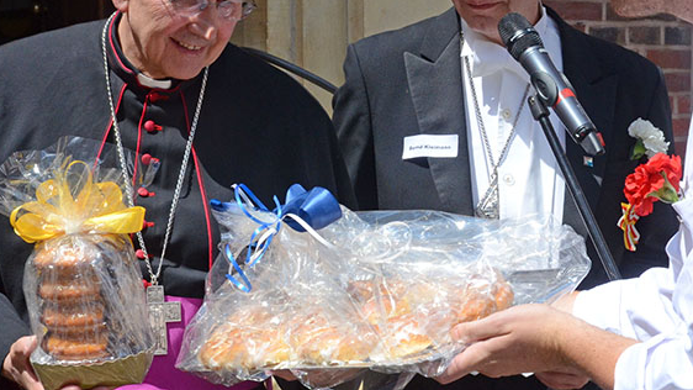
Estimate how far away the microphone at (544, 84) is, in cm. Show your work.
Edges: (505, 15), (596, 157)
Physical size parallel to the image plane: about 32.5 cm
Apparent size = sqrt((596 - 505)^2 + (157 - 15)^2) = 169 px
Focal length: about 1240 px
Distance = focal length * physical size / apparent size = 1240 * 32.5 / 169 = 238.5 cm
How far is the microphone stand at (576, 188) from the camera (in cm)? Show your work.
Edges: (532, 94), (616, 279)
Physical size parallel to the image plane: about 40.8 cm
Apparent size = sqrt((616 - 532)^2 + (279 - 94)^2) = 203 px
Distance = focal length * physical size / apparent size = 1240 * 40.8 / 203 = 249.2 cm
